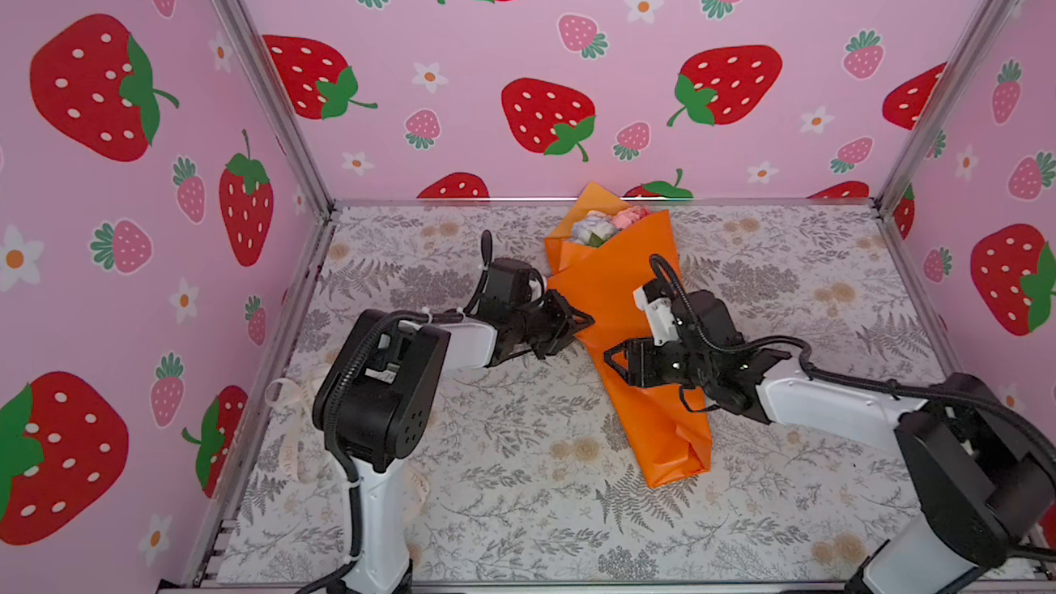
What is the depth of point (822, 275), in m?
1.125
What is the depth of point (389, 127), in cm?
113.8
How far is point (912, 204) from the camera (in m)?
1.195
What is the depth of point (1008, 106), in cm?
93.4
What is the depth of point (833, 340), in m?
1.032
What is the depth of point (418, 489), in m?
0.850
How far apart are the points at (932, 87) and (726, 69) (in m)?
0.380
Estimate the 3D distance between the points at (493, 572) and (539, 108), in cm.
76.7
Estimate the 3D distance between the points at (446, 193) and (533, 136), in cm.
25.0
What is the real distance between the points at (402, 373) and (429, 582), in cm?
40.1
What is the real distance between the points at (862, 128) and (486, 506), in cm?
96.4
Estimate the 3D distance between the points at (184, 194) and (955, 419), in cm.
97.4
